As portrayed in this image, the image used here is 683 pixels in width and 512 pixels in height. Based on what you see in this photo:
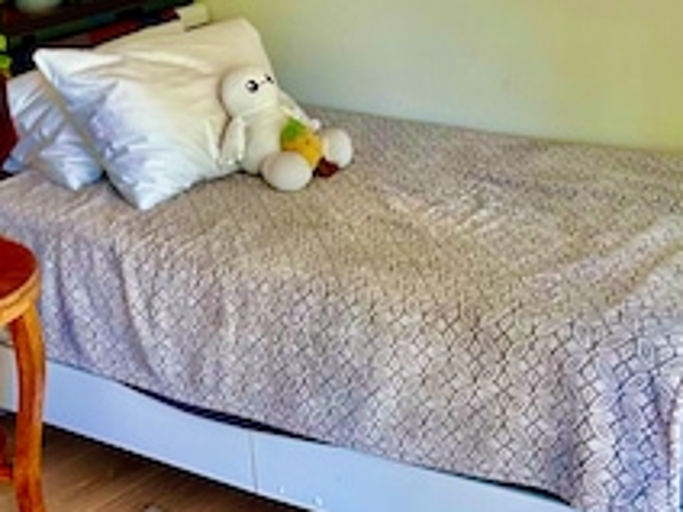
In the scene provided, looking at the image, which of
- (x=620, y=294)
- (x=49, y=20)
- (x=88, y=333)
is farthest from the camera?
(x=49, y=20)

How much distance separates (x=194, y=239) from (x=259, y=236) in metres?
0.12

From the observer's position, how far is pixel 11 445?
3068 millimetres

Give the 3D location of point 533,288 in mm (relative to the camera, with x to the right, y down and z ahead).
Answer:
(299, 50, 2278)

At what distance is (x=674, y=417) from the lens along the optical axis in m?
2.03

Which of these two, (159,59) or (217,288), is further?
(159,59)

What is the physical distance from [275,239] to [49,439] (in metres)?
0.86

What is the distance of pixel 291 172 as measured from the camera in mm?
2827

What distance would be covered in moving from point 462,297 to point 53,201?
981mm

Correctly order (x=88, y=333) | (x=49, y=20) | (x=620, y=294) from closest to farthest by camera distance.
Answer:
1. (x=620, y=294)
2. (x=88, y=333)
3. (x=49, y=20)

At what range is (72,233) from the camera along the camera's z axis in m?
2.75

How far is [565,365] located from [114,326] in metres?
0.95

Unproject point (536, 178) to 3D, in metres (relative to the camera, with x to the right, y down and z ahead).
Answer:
(0.38, -0.15, 2.83)

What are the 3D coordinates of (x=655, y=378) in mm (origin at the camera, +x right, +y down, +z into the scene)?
(439, 171, 2050)

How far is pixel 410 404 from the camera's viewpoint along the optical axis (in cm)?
229

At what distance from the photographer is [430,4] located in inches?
126

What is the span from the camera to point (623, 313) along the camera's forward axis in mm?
2157

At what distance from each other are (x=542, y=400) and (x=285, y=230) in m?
0.67

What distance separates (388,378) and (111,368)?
0.67 metres

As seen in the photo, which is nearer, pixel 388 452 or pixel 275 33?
pixel 388 452

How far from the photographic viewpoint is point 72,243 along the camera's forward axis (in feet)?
9.02

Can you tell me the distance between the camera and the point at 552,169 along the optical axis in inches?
113
